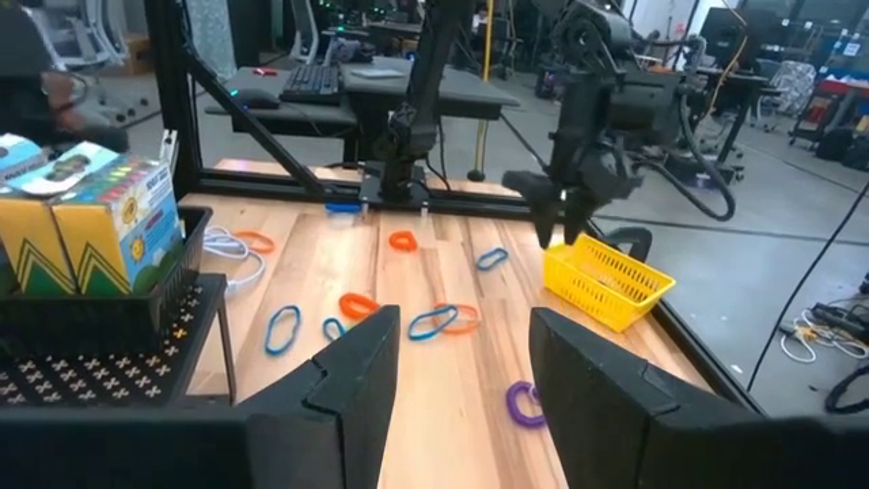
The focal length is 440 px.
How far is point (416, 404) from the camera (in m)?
0.425
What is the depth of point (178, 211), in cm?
30.4
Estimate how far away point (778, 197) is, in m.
3.964
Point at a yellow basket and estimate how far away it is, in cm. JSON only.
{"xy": [607, 299], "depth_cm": 55.8}
